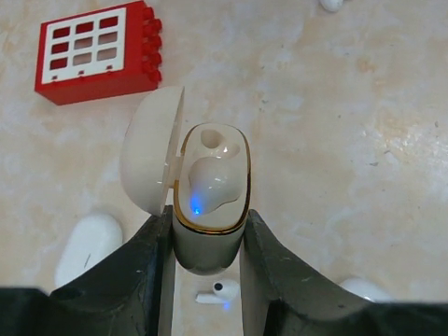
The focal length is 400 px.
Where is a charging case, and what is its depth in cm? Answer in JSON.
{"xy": [157, 170], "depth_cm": 11.1}
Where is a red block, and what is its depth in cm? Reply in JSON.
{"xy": [99, 58], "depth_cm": 31.2}
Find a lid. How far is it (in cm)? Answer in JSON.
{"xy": [154, 128], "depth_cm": 11.7}
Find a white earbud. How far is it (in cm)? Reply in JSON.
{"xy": [225, 287], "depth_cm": 26.5}
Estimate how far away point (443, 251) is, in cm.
24.2
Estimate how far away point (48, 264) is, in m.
0.319
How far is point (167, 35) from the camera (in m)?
0.339
